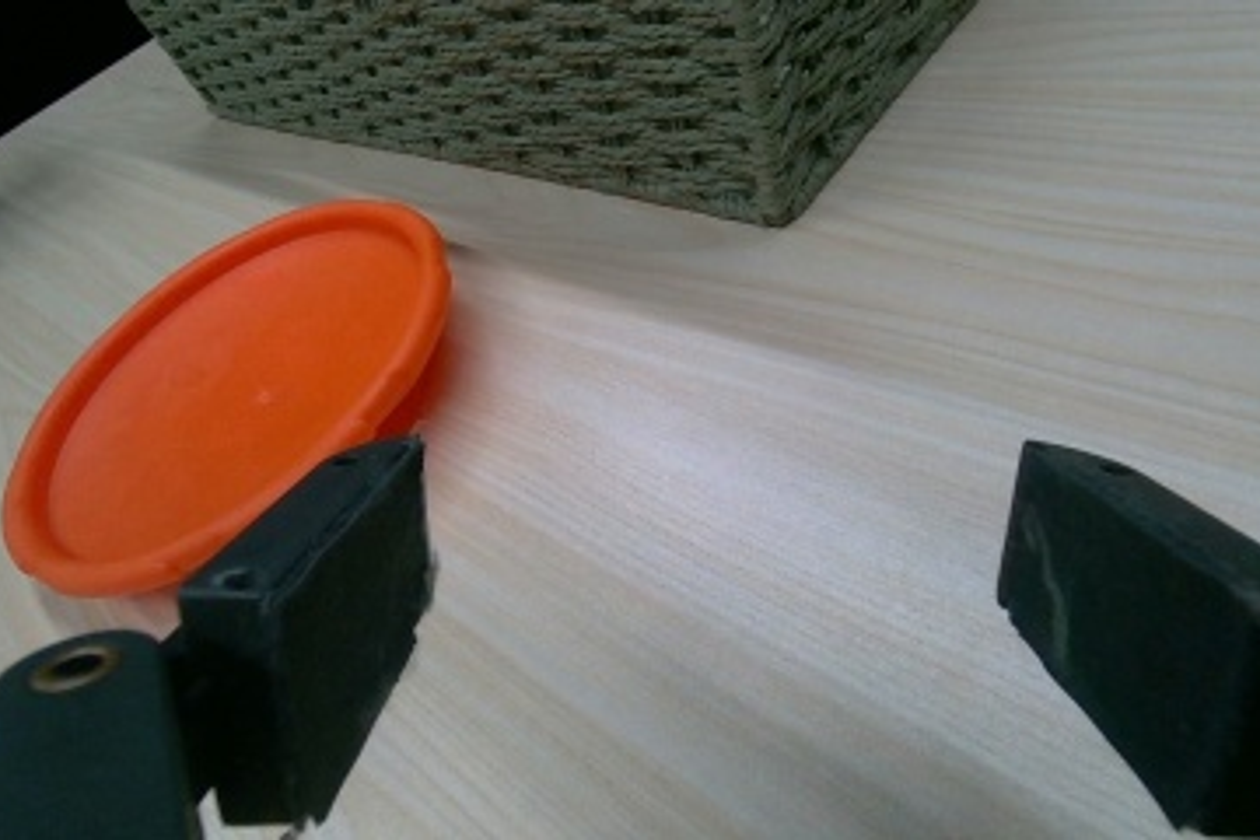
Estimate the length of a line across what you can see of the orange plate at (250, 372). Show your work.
Actual size: about 14.9 cm
Opposite edges: (12, 551), (435, 234)
Apparent size = sqrt((435 - 12)^2 + (551 - 234)^2) = 529 px
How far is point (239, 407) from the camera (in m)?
0.24
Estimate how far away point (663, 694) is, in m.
0.15
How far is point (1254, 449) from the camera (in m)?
0.14
